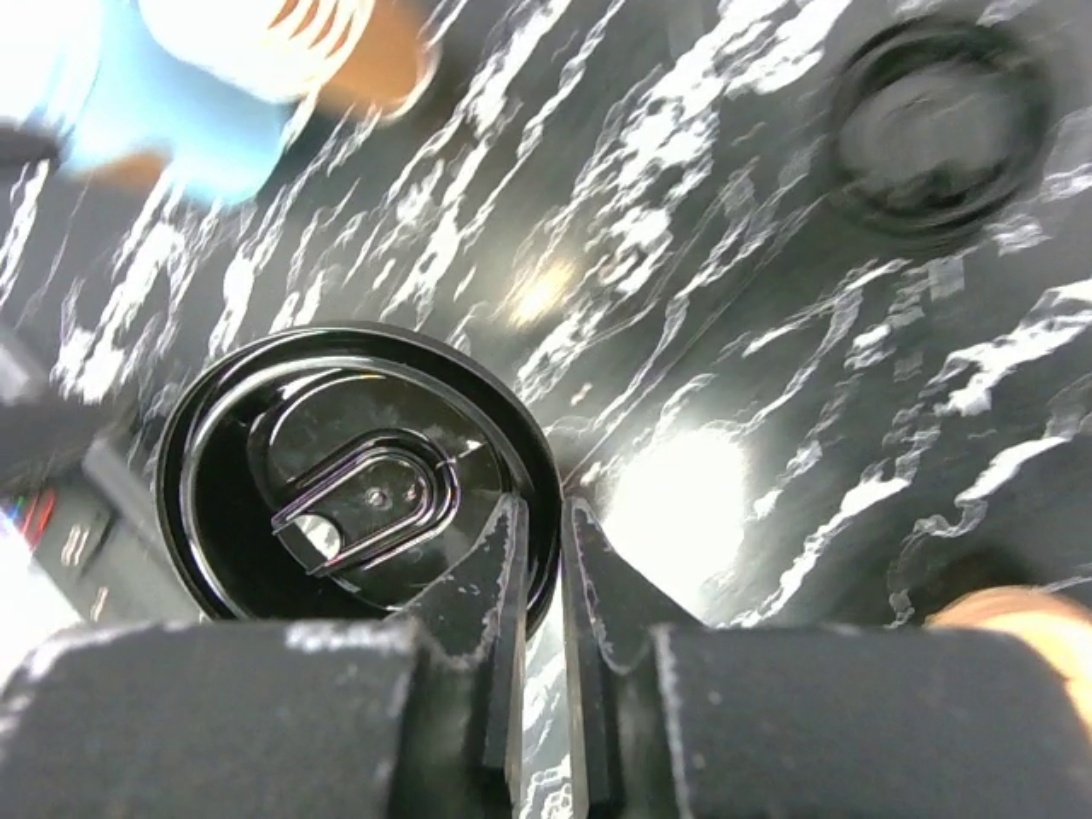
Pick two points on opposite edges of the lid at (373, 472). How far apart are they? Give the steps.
Real size ≈ 8.6 cm
Opposite edges: (159, 470), (555, 475)
Size in the image = sqrt((555 - 159)^2 + (475 - 470)^2) = 396 px
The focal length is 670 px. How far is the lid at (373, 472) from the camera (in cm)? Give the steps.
Distance = focal length * real size / size in the image = 670 * 8.6 / 396 = 14.6 cm
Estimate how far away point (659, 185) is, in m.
0.380
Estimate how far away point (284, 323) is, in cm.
47.2
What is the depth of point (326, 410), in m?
0.156
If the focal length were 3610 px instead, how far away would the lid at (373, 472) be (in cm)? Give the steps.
Distance = focal length * real size / size in the image = 3610 * 8.6 / 396 = 78.4 cm
